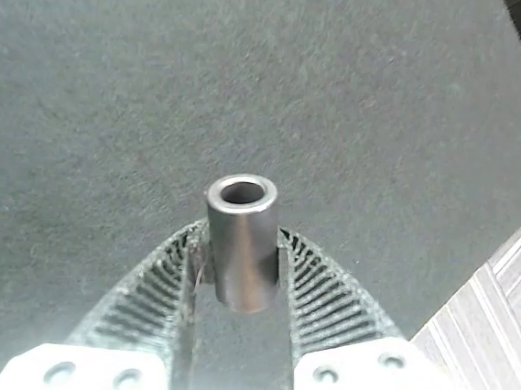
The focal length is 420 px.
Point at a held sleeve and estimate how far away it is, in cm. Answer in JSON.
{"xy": [242, 252], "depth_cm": 11.1}
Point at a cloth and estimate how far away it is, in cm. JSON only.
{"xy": [103, 61], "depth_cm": 19.2}
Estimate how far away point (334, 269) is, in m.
0.104
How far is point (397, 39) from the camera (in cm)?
29.3
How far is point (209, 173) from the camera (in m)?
0.207
